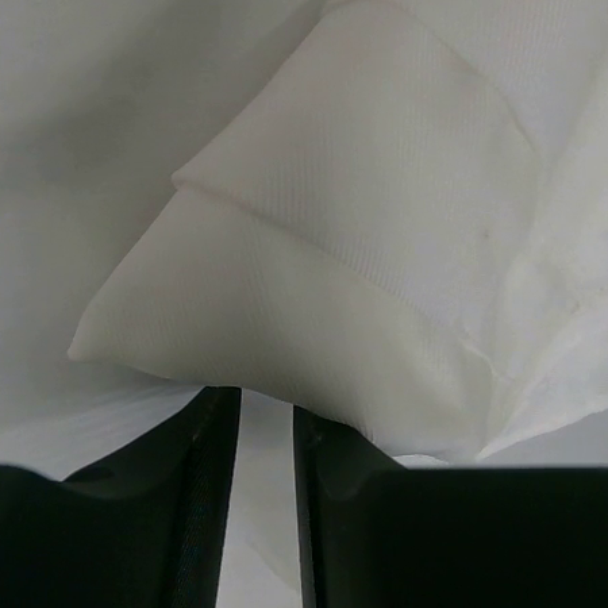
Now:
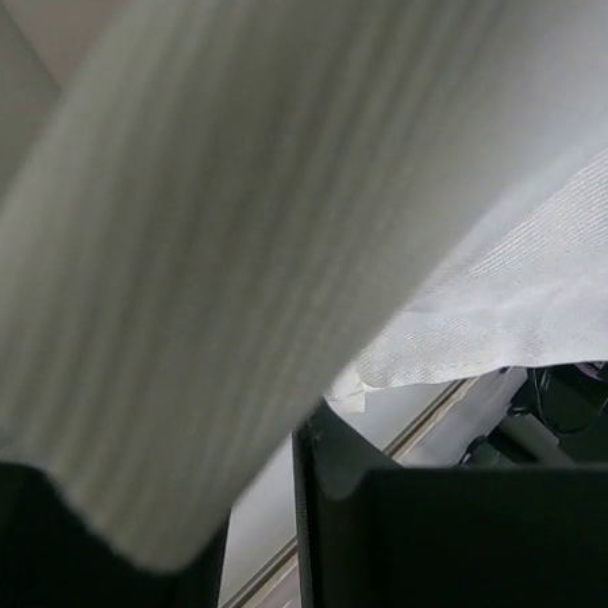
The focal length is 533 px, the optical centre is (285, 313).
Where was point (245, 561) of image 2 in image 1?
out of view
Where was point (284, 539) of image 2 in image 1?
out of view
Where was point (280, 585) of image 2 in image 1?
out of view
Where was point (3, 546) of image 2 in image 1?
on the gripper
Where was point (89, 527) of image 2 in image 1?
on the gripper
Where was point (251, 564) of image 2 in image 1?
out of view
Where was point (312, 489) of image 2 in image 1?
on the gripper
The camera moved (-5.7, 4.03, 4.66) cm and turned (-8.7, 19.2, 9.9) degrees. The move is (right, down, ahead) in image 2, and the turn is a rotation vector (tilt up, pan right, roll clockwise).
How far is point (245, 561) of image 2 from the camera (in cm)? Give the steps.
Match in image 1: out of view, so can't triangulate
Depth by eye ~ 27.8 cm
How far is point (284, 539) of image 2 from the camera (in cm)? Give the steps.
Match in image 1: out of view, so can't triangulate
Depth by eye ~ 31.2 cm
